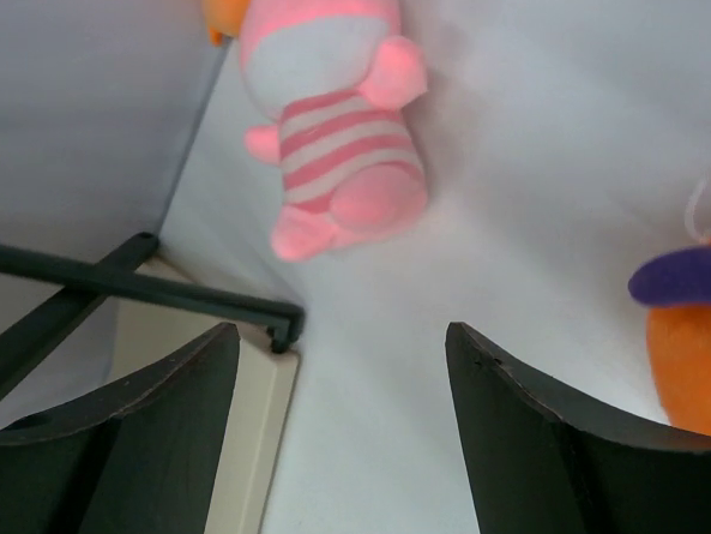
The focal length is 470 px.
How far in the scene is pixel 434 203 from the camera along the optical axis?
0.287 m

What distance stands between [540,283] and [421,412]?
0.373 feet

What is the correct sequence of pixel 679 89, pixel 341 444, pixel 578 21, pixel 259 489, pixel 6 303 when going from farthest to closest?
pixel 6 303, pixel 259 489, pixel 341 444, pixel 578 21, pixel 679 89

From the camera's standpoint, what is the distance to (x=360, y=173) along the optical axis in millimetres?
231

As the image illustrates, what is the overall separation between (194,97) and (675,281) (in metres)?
0.420

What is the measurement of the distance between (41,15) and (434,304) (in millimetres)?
334

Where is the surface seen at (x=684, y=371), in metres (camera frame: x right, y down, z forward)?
(0.101, 0.032, 0.143)

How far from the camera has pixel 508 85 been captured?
10.04 inches

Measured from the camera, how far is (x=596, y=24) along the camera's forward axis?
0.744 feet

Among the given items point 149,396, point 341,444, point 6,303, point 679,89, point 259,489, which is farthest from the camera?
point 6,303

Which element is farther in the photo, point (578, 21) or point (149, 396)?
point (578, 21)

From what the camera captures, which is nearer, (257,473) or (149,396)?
(149,396)

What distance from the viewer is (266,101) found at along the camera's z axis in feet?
0.875

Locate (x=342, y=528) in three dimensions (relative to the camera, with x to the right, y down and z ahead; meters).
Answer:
(-0.010, 0.198, 0.353)

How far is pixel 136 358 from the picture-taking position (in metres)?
0.484

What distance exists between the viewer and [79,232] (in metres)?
0.445

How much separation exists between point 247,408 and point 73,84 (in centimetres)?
29.1

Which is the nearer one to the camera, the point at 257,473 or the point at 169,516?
the point at 169,516

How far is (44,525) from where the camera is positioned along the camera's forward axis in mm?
57

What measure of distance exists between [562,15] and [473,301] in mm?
158

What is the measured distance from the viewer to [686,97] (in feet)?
0.677

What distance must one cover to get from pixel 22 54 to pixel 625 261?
410 mm

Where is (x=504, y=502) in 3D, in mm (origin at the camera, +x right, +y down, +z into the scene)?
(30, 48, 94)
